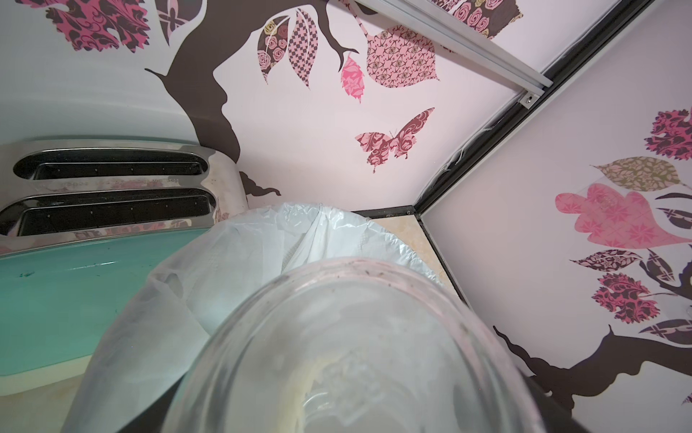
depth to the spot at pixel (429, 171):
724 mm
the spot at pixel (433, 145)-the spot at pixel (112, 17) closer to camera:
The spot at pixel (112, 17)
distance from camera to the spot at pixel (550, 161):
552 mm
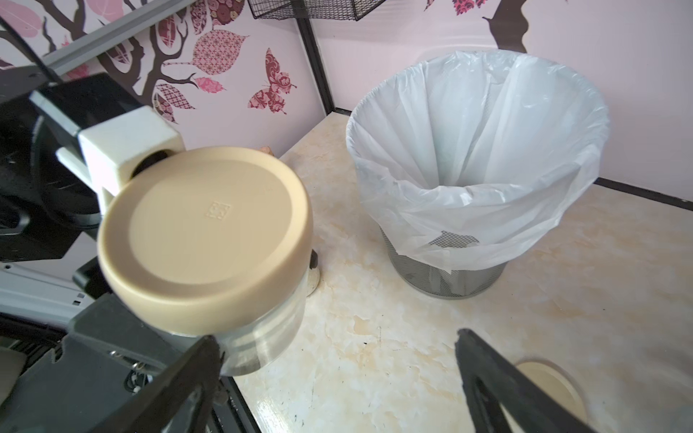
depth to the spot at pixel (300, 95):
863 mm
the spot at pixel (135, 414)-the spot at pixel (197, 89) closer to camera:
The spot at pixel (135, 414)
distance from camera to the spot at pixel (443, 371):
373 mm
